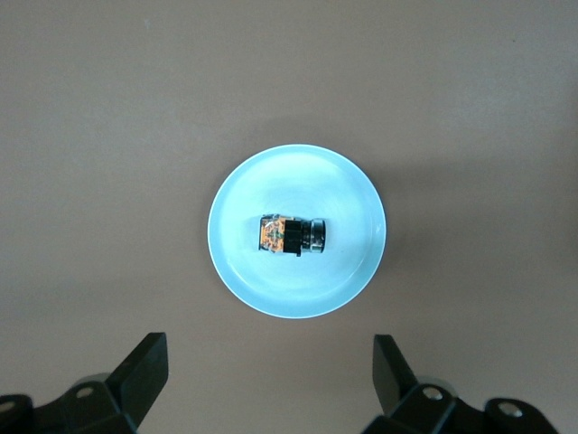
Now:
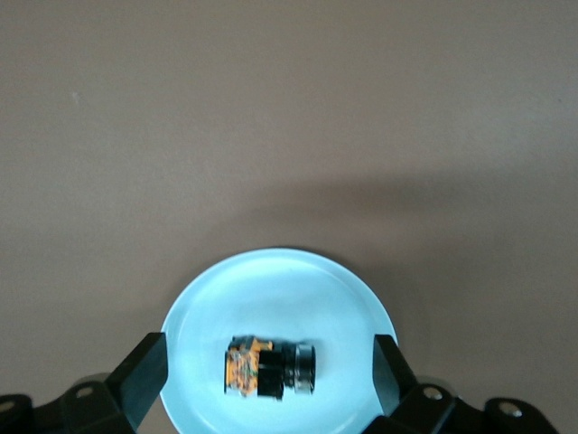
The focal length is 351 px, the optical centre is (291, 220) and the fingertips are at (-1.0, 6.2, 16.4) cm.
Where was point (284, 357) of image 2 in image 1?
[303, 226]
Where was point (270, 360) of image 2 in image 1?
[293, 227]
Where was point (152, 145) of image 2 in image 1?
[205, 64]
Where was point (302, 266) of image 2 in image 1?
[317, 161]
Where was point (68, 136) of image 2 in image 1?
[139, 55]
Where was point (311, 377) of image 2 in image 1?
[322, 240]
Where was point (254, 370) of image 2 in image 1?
[281, 232]
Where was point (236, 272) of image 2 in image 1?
[267, 164]
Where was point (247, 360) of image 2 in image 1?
[276, 226]
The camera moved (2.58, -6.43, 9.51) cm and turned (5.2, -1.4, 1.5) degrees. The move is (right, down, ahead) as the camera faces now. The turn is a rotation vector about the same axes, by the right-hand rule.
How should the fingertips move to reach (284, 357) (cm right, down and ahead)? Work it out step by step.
Same point in image 1: (303, 226)
Lens distortion: small
Without the rotation = (303, 226) rotated by (-5.2, 1.4, -1.5) degrees = (312, 258)
Disparity in y = 258 - 357 = -99 px
Pixels from centre = 258 - 220 = 38 px
Depth = (focal length · move down - pixels from centre · move ahead) / disparity = (351 · (-6.43) - 38 · 9.51) / (-99) = (-2256.93 - 361.38) / (-99) = -2618.31 / (-99) = 26.4 cm
Right of the camera = (x - centre x) · depth / focal length = (284 - 291) · 26.4 / 351 = -0.5 cm
Down from the camera = (y - centre y) · depth / focal length = (357 - 220) · 26.4 / 351 = 10.3 cm
Offset = (right, down, depth) - fingertips = (-0.5, 10.3, 26.4) - (-1.0, 6.2, 16.4) = (0.5, 4.1, 10.0) cm
Between the fingers? no
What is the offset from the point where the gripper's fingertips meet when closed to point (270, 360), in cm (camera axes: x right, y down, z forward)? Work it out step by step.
Same point in image 1: (293, 227)
Lens distortion: small
Without the rotation = (293, 227) rotated by (-5.2, 1.4, -1.5) degrees = (302, 259)
Disparity in y = 259 - 360 = -101 px
Pixels from centre = 259 - 220 = 39 px
Depth = (focal length · move down - pixels from centre · move ahead) / disparity = (351 · (-6.43) - 39 · 9.51) / (-101) = (-2256.93 - 370.89) / (-101) = -2627.82 / (-101) = 26.0 cm
Right of the camera = (x - centre x) · depth / focal length = (270 - 291) · 26.0 / 351 = -1.6 cm
Down from the camera = (y - centre y) · depth / focal length = (360 - 220) · 26.0 / 351 = 10.4 cm
Offset = (right, down, depth) - fingertips = (-1.6, 10.4, 26.0) - (-1.0, 6.2, 16.4) = (-0.6, 4.2, 9.6) cm
Between the fingers? no
